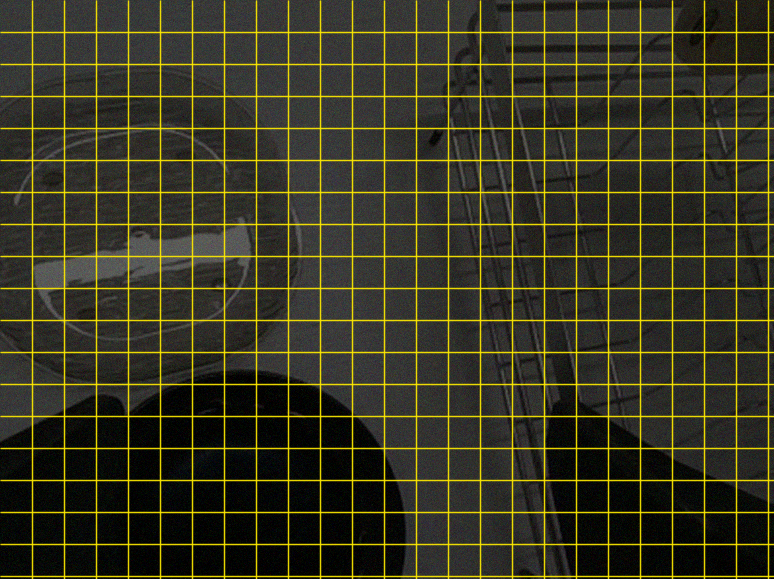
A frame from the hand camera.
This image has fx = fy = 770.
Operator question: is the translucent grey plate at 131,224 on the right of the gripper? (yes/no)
No.

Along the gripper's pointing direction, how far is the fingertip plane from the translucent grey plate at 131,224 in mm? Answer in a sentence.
Moving straight along its axis, the tool tip reaches the level of the translucent grey plate at 131,224 after 185 mm.

